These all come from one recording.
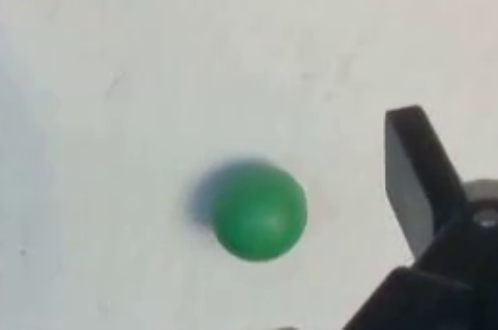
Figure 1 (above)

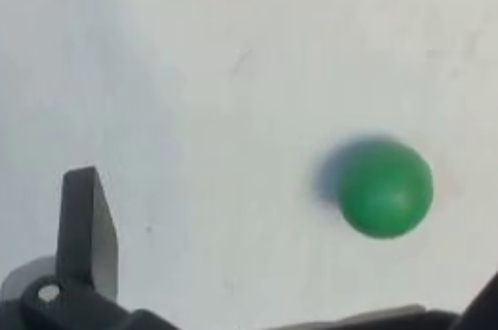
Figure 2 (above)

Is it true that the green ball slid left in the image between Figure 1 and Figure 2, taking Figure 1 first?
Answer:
No
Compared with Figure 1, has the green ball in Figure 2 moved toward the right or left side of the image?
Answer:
Right
